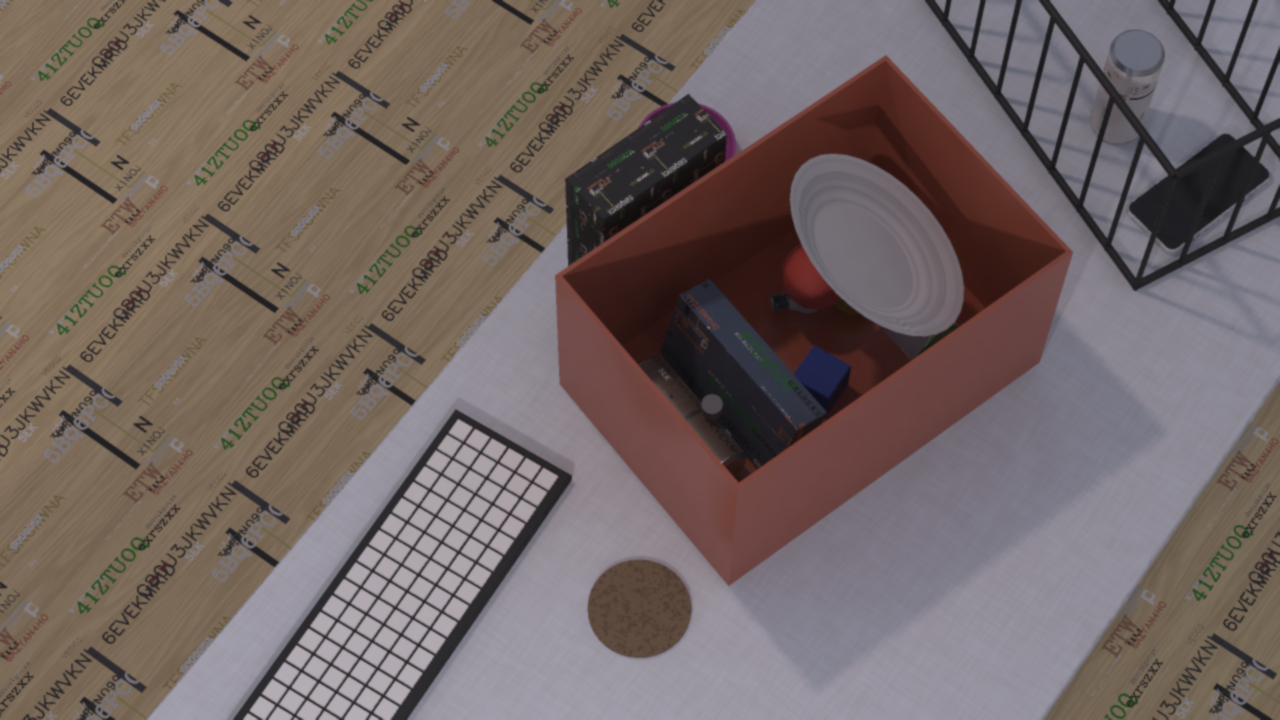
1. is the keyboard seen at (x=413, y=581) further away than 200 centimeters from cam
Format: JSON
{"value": true}
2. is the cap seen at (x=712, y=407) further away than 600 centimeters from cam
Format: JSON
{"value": false}
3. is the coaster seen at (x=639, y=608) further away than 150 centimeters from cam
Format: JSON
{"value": true}
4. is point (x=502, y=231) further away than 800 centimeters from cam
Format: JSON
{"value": false}
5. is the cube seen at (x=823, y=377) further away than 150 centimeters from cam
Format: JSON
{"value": true}
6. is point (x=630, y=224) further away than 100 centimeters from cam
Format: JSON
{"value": true}
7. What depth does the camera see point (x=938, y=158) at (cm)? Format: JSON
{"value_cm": 260}
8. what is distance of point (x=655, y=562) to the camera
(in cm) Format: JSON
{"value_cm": 258}
